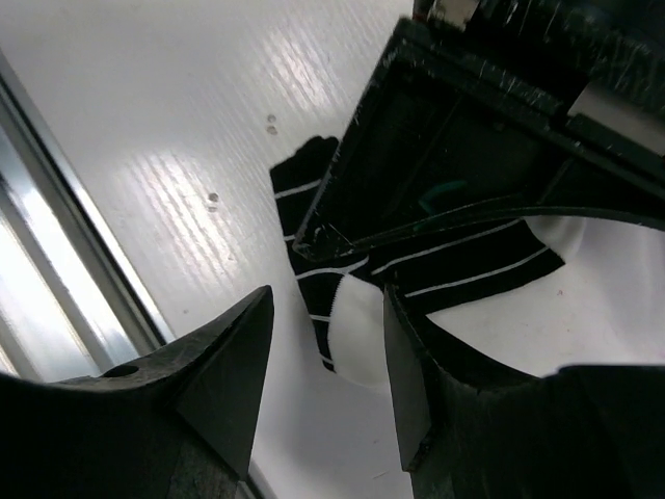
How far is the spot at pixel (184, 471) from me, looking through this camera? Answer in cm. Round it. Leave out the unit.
7
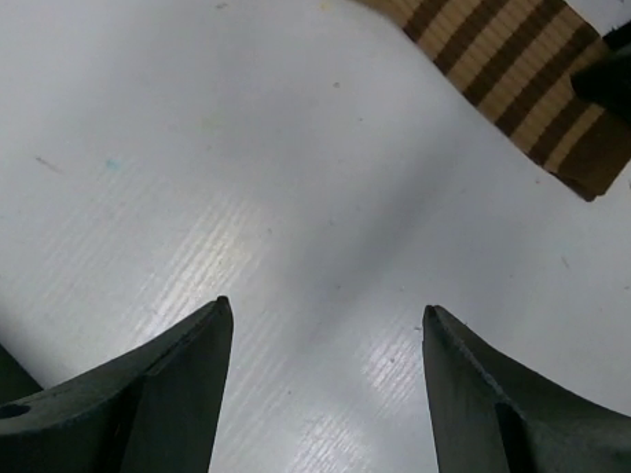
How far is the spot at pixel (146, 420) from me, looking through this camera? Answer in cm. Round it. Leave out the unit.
9
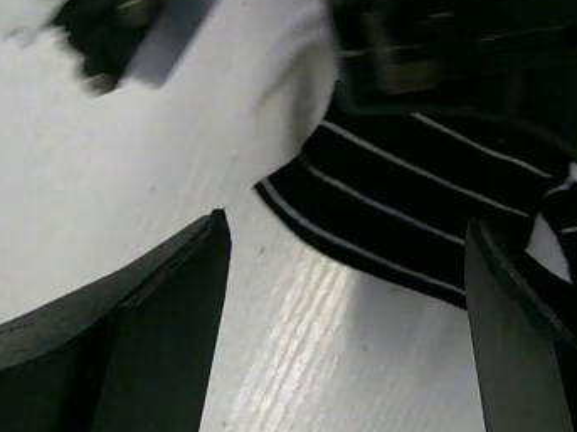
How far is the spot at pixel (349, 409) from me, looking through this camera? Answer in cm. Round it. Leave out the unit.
24
